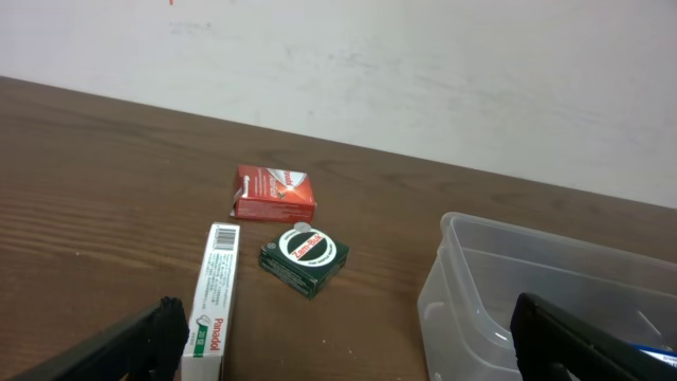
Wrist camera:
Which is positioned closer to the gripper's fingertips, the red box seen at [273, 191] or the white Panadol box seen at [213, 301]?

the white Panadol box

Should the gripper move to the right or to the left in order to line up with the dark green box seen at [304, 257]?

left

To place the dark green box seen at [304, 257] at the red box seen at [273, 191], would a person move it down or up in the picture?

up

Moving 5.7 inches along the pointing direction, do the gripper's fingertips overshoot the dark green box seen at [304, 257]? Yes or no?

no

